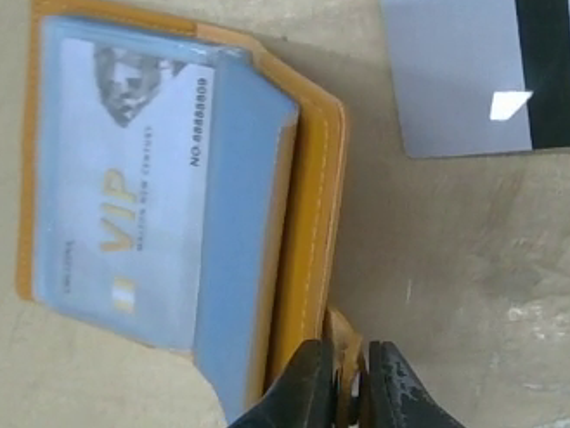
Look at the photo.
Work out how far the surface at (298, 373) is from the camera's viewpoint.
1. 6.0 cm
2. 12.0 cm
2. 12.0 cm
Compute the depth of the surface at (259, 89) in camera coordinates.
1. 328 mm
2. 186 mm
2. 186 mm
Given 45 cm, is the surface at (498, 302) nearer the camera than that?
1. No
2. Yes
2. Yes
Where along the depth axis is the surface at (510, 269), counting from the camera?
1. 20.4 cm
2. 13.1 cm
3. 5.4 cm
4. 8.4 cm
1. 20.4 cm
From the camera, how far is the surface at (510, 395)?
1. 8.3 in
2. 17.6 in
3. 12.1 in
1. 8.3 in
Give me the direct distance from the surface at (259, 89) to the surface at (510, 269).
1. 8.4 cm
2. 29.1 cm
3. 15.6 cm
1. 8.4 cm
